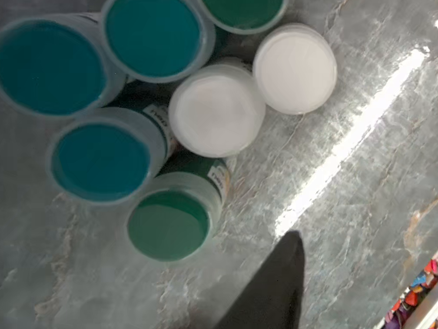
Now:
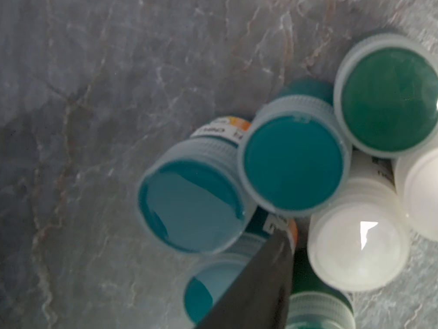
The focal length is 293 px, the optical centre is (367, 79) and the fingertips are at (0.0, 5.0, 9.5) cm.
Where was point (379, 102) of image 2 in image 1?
out of view
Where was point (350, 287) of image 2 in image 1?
[209, 153]
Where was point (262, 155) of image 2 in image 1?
[124, 22]
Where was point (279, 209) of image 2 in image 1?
[140, 75]
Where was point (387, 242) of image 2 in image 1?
[240, 111]
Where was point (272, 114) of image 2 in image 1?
out of view
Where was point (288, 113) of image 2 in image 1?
out of view
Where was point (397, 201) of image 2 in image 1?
[252, 81]
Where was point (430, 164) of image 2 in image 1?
[276, 45]
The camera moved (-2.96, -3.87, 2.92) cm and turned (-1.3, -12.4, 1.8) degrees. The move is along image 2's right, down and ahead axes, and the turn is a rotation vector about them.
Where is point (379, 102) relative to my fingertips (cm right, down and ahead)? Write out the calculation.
In image 1: out of view, so can't triangulate
Depth: about 8.3 cm
Right of the camera = (x - centre x) * depth / focal length = (379 - 367) * 8.3 / 293 = 0.3 cm
Down from the camera = (y - centre y) * depth / focal length = (102 - 79) * 8.3 / 293 = 0.7 cm
Offset = (right, down, depth) - fingertips = (0.3, 0.7, 8.3) - (0.0, 5.0, 9.5) = (0.3, -4.3, -1.2) cm
Between the fingers? no
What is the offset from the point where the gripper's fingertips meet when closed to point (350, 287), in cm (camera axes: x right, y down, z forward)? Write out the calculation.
In image 1: (209, 153)
Lens distortion: small
Corrected for the turn = (209, 153) rotated by (1.3, 12.4, -1.8) degrees = (286, 144)
Disparity in y = 144 - 287 = -143 px
Pixels from centre = 144 - 79 = 65 px
Depth = (focal length * move down - pixels from centre * move ahead) / disparity = (293 * (-3.87) - 65 * 2.92) / (-143) = (-1133.91 - 189.8) / (-143) = -1323.71 / (-143) = 9.3 cm
Right of the camera: about -0.5 cm
Down from the camera: about 6.1 cm
Offset = (right, down, depth) - fingertips = (-0.5, 6.1, 9.3) - (0.0, 5.0, 9.5) = (-0.5, 1.1, -0.2) cm
Between the fingers? yes
